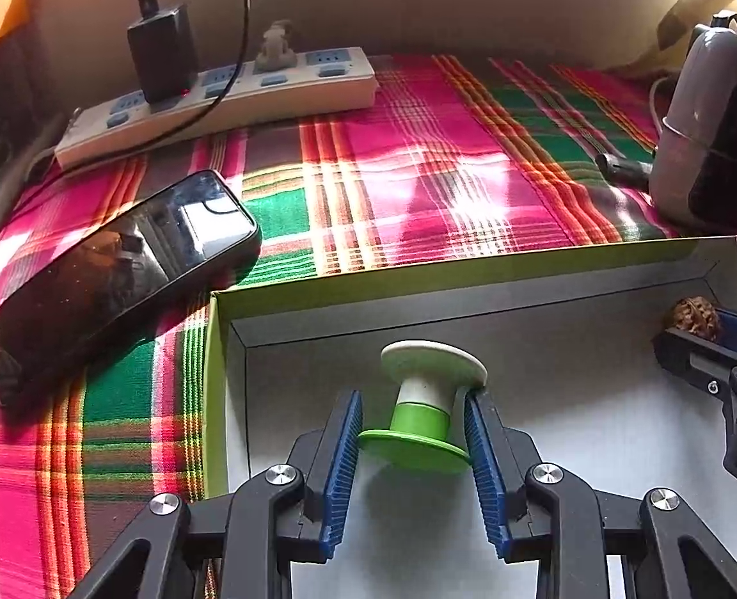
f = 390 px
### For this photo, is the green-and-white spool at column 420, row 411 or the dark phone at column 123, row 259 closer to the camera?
The green-and-white spool

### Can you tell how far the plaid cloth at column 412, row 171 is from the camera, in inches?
8.3 inches

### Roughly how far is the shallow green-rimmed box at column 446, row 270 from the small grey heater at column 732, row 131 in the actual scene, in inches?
7.2 inches

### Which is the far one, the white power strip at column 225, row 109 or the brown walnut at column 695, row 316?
The white power strip

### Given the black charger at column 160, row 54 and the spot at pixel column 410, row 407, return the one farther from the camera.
The black charger at column 160, row 54

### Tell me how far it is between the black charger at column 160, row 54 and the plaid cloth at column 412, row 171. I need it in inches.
7.8 inches

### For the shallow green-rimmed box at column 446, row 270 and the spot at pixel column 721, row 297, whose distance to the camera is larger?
The spot at pixel column 721, row 297

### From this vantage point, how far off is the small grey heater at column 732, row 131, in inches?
4.9 inches

